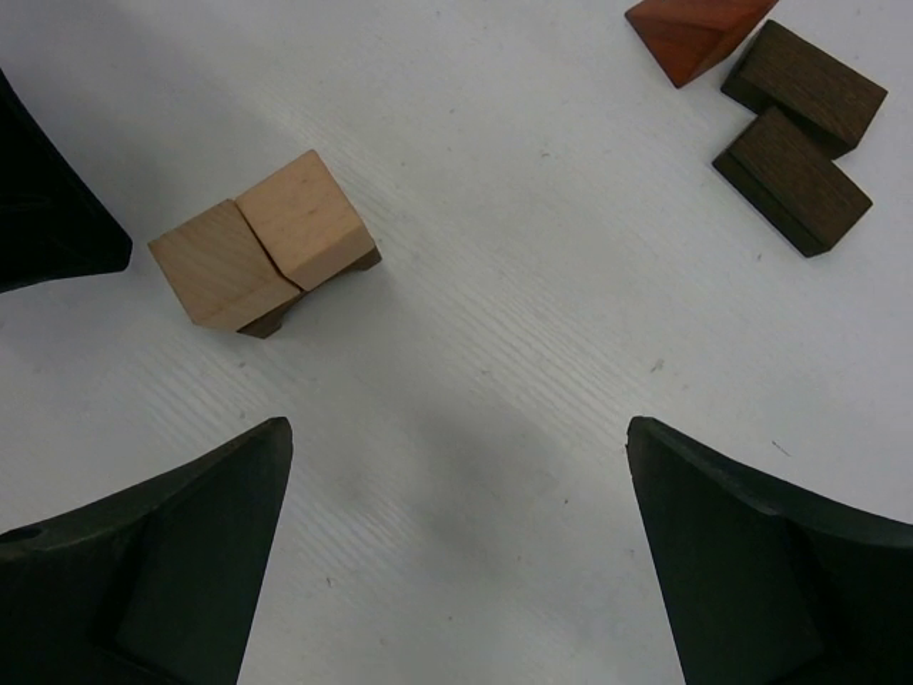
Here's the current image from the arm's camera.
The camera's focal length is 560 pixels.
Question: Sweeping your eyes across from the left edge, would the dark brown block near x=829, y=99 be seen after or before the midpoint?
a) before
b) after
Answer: b) after

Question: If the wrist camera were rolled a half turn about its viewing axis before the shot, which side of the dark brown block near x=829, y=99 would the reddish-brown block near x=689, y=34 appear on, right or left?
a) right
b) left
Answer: a) right

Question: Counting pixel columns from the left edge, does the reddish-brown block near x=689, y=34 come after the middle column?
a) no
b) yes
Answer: b) yes

